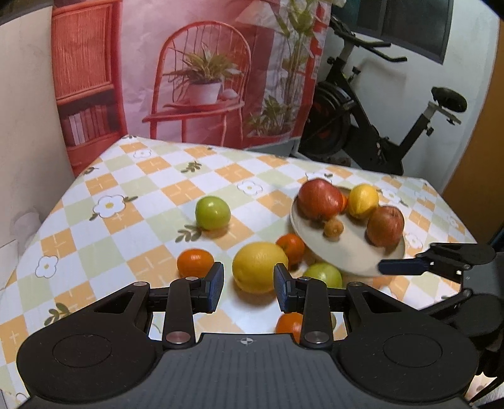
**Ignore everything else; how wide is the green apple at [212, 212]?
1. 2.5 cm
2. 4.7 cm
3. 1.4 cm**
2

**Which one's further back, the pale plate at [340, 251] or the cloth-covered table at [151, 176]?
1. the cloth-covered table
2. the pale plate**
1

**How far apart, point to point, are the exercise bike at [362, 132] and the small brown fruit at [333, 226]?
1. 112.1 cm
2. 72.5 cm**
1

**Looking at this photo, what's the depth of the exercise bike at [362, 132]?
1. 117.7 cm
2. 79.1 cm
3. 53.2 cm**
1

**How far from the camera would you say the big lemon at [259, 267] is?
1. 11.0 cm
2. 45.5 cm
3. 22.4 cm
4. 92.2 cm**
3

